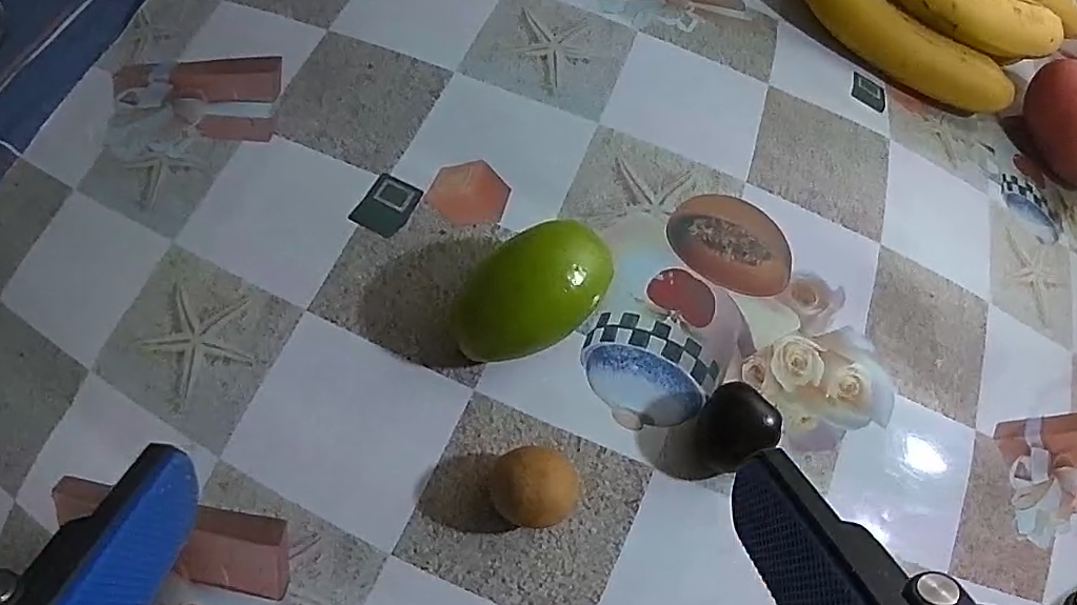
Operator: Given the green mango, is the small tan round fruit at (533, 485) down or up from it in the picture? Format: JSON
Robot: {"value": "down"}
Operator: Getting the dark plum to the small tan round fruit at (533, 485) means moving it which way on screen, right or left? Format: JSON
Robot: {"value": "left"}
Operator: If the green mango stays put, which way does the dark plum go to reach it, right or left? Format: JSON
Robot: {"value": "left"}
Operator: Is the green mango too wide to fit in a gripper that opens to 6.4 cm? Format: JSON
Robot: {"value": false}
